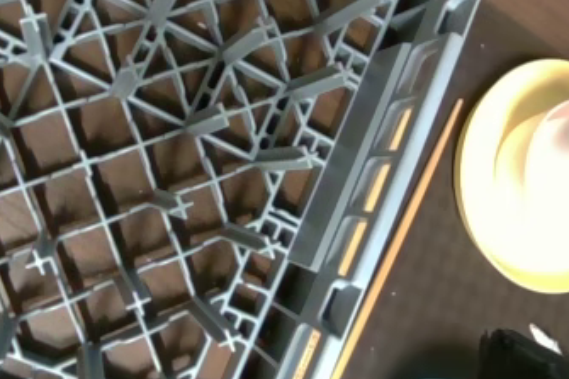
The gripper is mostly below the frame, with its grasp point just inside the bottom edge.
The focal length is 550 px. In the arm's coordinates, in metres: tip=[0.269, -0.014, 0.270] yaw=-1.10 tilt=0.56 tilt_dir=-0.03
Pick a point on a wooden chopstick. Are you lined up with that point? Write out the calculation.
Wooden chopstick: pixel (445, 135)
Spot straight below the gripper: (100, 230)
Error right in the image ≈ 0.260 m
Error up in the image ≈ 0.071 m
Image right, in the arm's axes = (cos(yaw), sin(yaw)) = (cos(-1.10), sin(-1.10)) = (0.454, -0.891)
Image up, in the arm's axes = (-sin(yaw), cos(yaw)) = (0.891, 0.454)
Move = error right × image right + error up × image up = 0.260 × (0.454, -0.891) + 0.071 × (0.891, 0.454) = (0.181, -0.199) m
New position = tip + move = (0.269, -0.014) + (0.181, -0.199) = (0.450, -0.213) m
Distance to move = √(0.181² + (-0.199)²) = 0.269 m
Lined up (within 0.02 m)? 0.269 ≥ 0.02, so no
